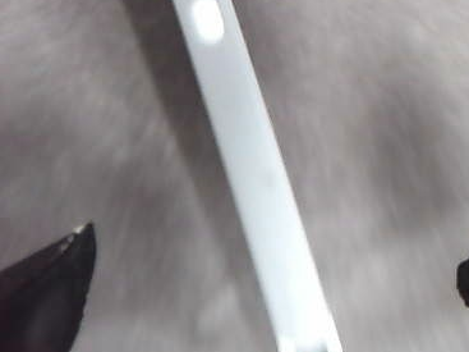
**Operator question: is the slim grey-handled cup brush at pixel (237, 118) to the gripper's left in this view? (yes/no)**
Yes.

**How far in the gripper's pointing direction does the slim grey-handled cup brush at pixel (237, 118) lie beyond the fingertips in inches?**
3

